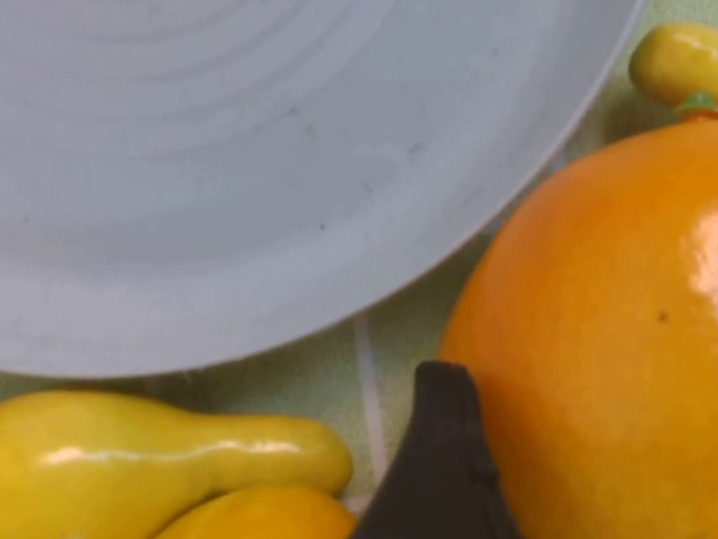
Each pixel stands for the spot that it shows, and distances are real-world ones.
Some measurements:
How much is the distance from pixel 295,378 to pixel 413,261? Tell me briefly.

Looks like 3.6 cm.

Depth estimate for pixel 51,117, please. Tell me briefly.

Roughly 15.9 cm.

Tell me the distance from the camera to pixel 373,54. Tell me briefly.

Looks like 15.3 cm.

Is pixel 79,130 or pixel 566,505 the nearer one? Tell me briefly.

Pixel 566,505 is the nearer one.

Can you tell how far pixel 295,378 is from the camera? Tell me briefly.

Estimated at 16.0 cm.

